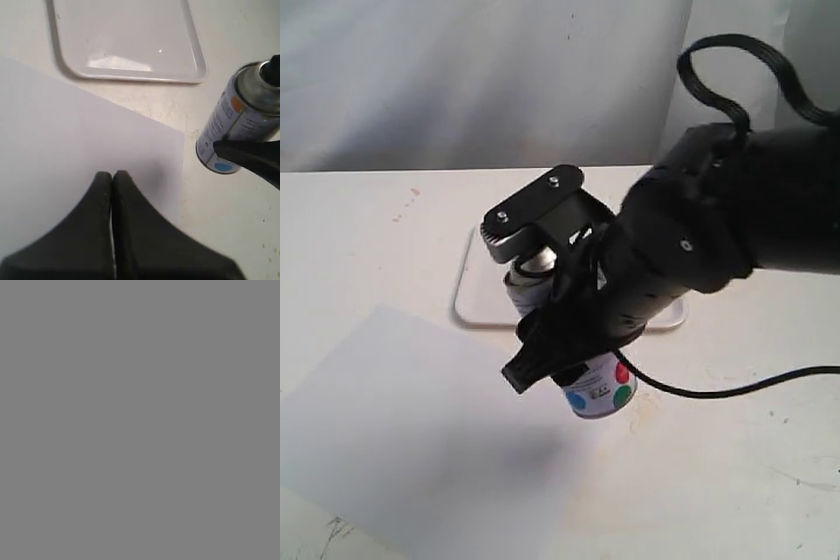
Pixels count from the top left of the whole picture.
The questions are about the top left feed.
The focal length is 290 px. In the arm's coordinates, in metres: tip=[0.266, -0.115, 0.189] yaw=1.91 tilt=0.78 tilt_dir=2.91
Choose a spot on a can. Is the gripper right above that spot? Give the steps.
Can: pixel (240, 122)
Spot straight below the gripper: (15, 207)
Error right in the picture ≈ 0.150 m
Error up in the picture ≈ 0.070 m
Picture right, in the arm's axes = (cos(yaw), sin(yaw)) = (cos(1.91), sin(1.91)) = (-0.333, 0.943)
Picture up, in the arm's axes = (-sin(yaw), cos(yaw)) = (-0.943, -0.333)
Move = error right × picture right + error up × picture up = 0.150 × (-0.333, 0.943) + 0.070 × (-0.943, -0.333) = (-0.116, 0.118) m
Goal = tip + move = (0.266, -0.115) + (-0.116, 0.118) = (0.150, 0.003) m
Length of the move = √((-0.116)² + 0.118²) = 0.165 m
Lined up (within 0.02 m)? 0.165 ≥ 0.02, so no
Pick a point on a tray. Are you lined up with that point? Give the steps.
Tray: pixel (127, 67)
Spot straight below the gripper: (15, 207)
Error right in the picture ≈ 0.144 m
Error up in the picture ≈ 0.201 m
Picture right, in the arm's axes = (cos(yaw), sin(yaw)) = (cos(1.91), sin(1.91)) = (-0.333, 0.943)
Picture up, in the arm's axes = (-sin(yaw), cos(yaw)) = (-0.943, -0.333)
Move = error right × picture right + error up × picture up = 0.144 × (-0.333, 0.943) + 0.201 × (-0.943, -0.333) = (-0.237, 0.069) m
Goal = tip + move = (0.266, -0.115) + (-0.237, 0.069) = (0.029, -0.046) m
Length of the move = √((-0.237)² + 0.069²) = 0.247 m
Lined up (within 0.02 m)? 0.247 ≥ 0.02, so no
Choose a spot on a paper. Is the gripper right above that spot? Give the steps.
Paper: pixel (54, 151)
Spot straight below the gripper: (15, 207)
Error right in the picture ≈ 0.039 m
Error up in the picture ≈ 0.063 m
Picture right, in the arm's axes = (cos(yaw), sin(yaw)) = (cos(1.91), sin(1.91)) = (-0.333, 0.943)
Picture up, in the arm's axes = (-sin(yaw), cos(yaw)) = (-0.943, -0.333)
Move = error right × picture right + error up × picture up = 0.039 × (-0.333, 0.943) + 0.063 × (-0.943, -0.333) = (-0.072, 0.016) m
Goal = tip + move = (0.266, -0.115) + (-0.072, 0.016) = (0.194, -0.099) m
Length of the move = √((-0.072)² + 0.016²) = 0.074 m
Lined up (within 0.02 m)? 0.074 ≥ 0.02, so no
